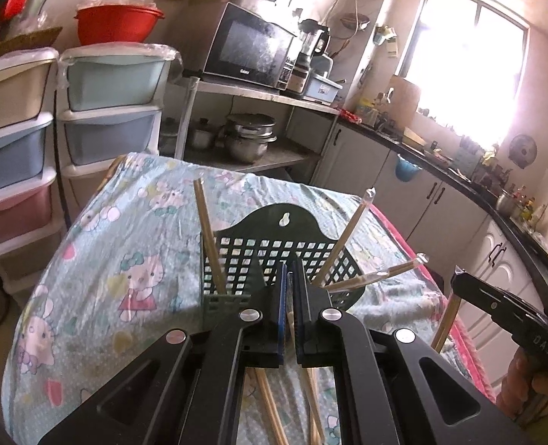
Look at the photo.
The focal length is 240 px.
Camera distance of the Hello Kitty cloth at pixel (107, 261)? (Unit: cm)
27.9 cm

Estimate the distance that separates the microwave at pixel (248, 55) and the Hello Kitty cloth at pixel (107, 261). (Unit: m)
0.771 m

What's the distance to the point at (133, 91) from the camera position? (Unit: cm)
48.8 cm

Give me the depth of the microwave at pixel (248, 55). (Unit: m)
0.675 m

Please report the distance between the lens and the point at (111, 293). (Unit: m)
0.244 m

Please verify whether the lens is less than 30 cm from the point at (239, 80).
No

